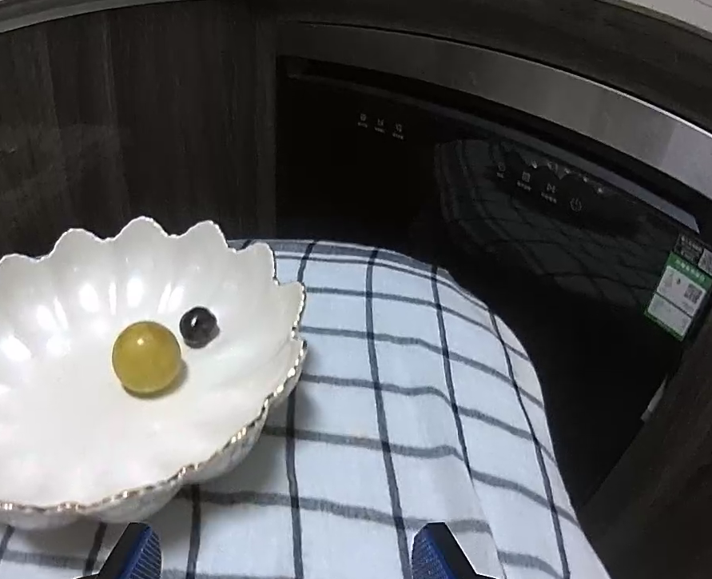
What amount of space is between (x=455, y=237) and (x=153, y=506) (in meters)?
0.430

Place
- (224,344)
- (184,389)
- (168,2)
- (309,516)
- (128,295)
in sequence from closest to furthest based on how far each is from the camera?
(309,516) < (184,389) < (224,344) < (128,295) < (168,2)

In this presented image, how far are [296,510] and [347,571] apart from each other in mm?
48

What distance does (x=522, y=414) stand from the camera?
13.00 inches

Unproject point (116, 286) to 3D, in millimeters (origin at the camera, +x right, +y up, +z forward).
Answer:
(-200, 9, 382)

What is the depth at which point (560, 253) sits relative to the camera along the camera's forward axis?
451mm

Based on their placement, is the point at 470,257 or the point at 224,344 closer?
the point at 224,344

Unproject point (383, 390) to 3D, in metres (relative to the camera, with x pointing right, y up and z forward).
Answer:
(0.019, -0.070, 0.340)

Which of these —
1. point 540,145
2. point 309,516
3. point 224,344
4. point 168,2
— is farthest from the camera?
point 168,2

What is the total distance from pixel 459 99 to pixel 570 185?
0.143 m

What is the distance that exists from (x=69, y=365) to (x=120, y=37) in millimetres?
429

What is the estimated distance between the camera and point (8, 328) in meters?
0.326

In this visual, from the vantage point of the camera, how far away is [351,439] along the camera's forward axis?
11.84 inches

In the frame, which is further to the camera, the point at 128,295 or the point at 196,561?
the point at 128,295

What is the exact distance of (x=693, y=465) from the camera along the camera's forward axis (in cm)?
38.0

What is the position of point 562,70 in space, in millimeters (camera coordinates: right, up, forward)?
(188, 204, 386)

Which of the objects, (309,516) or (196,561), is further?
(309,516)

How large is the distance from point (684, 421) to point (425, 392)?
0.275 meters

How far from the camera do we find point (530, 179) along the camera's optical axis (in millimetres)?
448

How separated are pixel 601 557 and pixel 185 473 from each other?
531 mm

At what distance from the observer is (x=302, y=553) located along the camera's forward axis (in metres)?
0.231

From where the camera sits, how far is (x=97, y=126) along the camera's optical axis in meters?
0.545

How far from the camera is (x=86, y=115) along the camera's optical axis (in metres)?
0.527
